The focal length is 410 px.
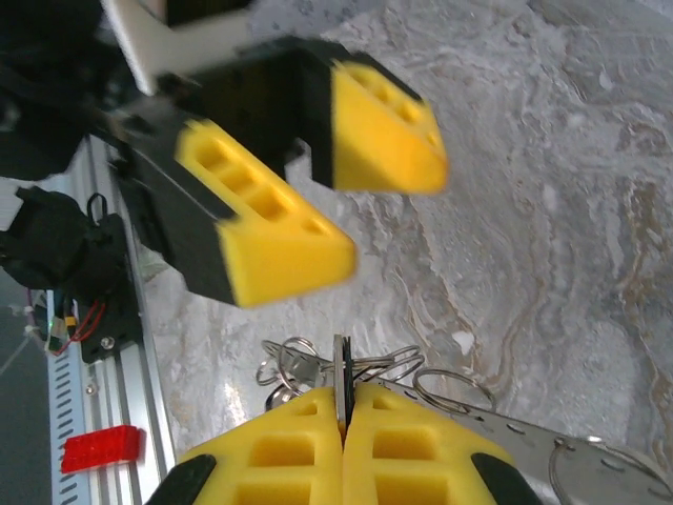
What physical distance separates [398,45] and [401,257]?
0.348 meters

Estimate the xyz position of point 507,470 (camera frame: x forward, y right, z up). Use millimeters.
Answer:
(59, 24, -31)

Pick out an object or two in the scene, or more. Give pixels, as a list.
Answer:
- keyring (305, 362)

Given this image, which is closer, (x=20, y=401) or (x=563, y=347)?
(x=563, y=347)

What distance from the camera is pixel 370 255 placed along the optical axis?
0.442 m

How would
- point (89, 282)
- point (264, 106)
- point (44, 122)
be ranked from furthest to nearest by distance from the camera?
1. point (89, 282)
2. point (44, 122)
3. point (264, 106)

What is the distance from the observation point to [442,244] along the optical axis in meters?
0.428

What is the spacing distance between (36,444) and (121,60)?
0.440m

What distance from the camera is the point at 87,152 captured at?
648 millimetres

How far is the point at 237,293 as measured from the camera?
0.411ft

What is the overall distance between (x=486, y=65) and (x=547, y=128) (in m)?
0.132

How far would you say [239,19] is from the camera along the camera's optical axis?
16.3cm

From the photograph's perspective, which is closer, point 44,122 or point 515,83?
point 44,122

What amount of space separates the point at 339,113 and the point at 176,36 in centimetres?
6.8

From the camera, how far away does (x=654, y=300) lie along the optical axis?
0.355 meters

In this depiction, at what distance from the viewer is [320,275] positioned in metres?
0.122

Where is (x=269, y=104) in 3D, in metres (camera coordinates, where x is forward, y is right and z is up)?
(0.175, -0.029, 0.063)

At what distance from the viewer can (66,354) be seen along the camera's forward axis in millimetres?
473
